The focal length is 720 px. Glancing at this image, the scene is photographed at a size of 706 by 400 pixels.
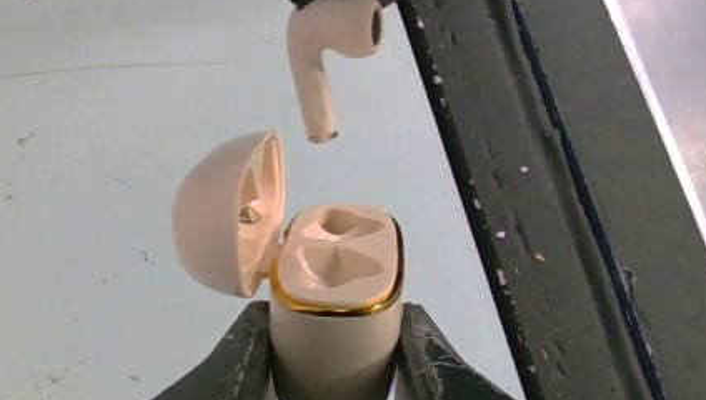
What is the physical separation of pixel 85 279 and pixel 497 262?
178 millimetres

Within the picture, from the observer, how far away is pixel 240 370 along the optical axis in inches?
4.24

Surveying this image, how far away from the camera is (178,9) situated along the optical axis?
336 millimetres

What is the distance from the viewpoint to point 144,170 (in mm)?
301

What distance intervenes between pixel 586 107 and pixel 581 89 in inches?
0.43

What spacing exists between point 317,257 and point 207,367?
1.04 inches

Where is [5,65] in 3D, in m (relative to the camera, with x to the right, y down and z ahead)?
(-0.146, -0.056, 0.301)

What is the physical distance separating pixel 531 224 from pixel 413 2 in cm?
12.9

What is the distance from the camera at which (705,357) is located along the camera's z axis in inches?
13.32

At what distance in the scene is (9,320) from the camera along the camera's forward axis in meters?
0.264

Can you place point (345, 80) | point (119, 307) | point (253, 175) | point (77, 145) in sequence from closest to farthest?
point (253, 175) → point (119, 307) → point (77, 145) → point (345, 80)

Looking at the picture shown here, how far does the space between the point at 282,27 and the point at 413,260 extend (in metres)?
0.129

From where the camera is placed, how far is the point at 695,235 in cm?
36.4

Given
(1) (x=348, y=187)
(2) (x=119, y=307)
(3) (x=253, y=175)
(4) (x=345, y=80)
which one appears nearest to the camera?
(3) (x=253, y=175)

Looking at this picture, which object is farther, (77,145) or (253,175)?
(77,145)

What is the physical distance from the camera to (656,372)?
1.077 ft

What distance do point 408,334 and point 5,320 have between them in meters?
0.195

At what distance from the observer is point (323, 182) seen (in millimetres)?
322

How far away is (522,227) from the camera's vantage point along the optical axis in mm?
340

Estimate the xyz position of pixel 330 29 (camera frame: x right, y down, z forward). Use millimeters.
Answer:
(-4, -32, 135)

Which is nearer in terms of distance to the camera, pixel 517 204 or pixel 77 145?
pixel 77 145

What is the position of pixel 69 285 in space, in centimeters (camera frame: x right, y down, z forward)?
(-11.0, 3.3, 27.5)

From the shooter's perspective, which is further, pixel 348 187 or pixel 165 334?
pixel 348 187
